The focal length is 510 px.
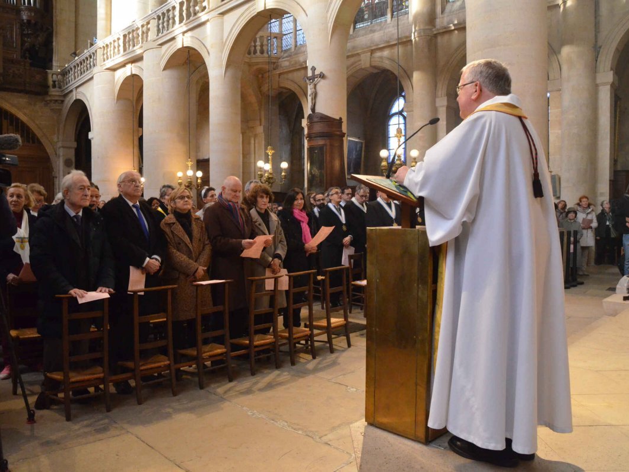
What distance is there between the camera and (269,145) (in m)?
19.0

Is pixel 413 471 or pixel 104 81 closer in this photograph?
pixel 413 471

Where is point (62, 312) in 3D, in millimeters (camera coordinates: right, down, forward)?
(-1677, 508, 3327)

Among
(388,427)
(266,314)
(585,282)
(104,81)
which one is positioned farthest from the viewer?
(104,81)

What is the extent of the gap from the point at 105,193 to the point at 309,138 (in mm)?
9643

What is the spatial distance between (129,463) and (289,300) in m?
2.13

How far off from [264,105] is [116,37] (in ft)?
18.3

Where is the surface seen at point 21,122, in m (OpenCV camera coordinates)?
(-12.19, -4.71, 20.76)

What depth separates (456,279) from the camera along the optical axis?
6.86 ft

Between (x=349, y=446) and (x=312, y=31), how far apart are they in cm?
922

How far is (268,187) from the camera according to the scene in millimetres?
4906

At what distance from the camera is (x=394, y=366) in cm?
228

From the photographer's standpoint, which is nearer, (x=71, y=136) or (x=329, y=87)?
(x=329, y=87)

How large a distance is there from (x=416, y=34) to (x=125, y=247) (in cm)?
1298

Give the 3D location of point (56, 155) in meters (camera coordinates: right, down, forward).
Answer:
(-10.90, -3.38, 21.12)

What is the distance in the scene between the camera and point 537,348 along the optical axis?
81.0 inches

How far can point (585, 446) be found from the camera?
235cm

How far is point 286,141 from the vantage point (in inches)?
820

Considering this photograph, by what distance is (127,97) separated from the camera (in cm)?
1733

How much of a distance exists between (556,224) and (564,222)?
863 cm

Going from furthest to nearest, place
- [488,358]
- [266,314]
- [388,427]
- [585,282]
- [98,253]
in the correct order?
[585,282], [266,314], [98,253], [388,427], [488,358]

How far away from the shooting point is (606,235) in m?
11.5

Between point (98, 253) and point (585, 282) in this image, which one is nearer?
point (98, 253)
